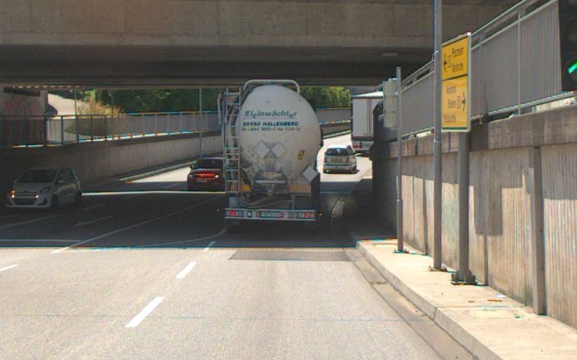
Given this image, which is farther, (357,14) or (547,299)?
(357,14)

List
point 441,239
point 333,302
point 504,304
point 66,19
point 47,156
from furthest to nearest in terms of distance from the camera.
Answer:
point 47,156, point 66,19, point 441,239, point 333,302, point 504,304

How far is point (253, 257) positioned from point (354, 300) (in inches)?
296

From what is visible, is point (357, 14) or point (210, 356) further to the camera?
point (357, 14)

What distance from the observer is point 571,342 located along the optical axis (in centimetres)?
990

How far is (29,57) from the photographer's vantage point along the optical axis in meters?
32.9

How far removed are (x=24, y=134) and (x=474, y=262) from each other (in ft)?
105

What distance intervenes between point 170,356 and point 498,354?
3014 millimetres

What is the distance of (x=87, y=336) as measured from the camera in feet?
37.4

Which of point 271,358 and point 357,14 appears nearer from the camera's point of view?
point 271,358

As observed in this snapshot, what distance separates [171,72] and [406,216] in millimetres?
18063

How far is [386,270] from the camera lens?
18786 mm

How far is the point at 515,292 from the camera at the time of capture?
13653 mm

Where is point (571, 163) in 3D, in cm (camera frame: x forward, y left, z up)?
(1080, -283, 16)

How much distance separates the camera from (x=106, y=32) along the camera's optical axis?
96.5 feet

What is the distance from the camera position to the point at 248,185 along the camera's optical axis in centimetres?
2714

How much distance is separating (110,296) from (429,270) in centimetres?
539

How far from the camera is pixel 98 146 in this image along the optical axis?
54759mm

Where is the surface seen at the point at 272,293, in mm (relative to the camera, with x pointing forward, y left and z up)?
(15840, 233, -1585)

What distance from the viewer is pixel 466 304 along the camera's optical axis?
13.1 metres

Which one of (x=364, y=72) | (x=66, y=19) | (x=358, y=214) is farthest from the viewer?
(x=364, y=72)

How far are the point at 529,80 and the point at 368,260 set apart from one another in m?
9.39

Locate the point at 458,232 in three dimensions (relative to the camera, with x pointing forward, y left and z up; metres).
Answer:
(17.62, -2.77, -0.82)
